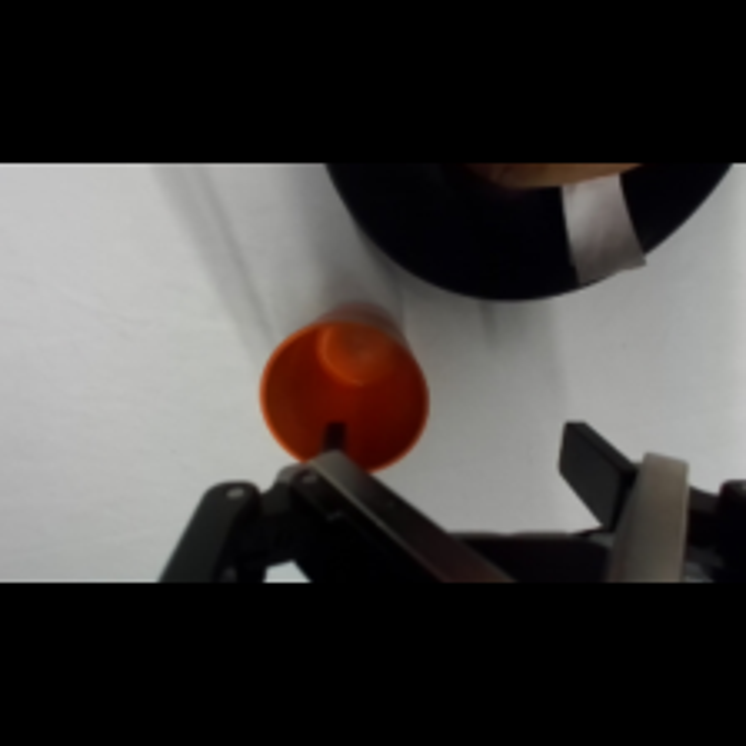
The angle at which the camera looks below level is 69 deg.
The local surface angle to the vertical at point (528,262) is 32 deg.
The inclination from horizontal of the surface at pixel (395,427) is 82 deg.
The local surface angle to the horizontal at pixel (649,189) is 60 deg.
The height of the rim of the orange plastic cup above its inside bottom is 7.8 centimeters.
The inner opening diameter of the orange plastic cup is 7.3 centimeters.
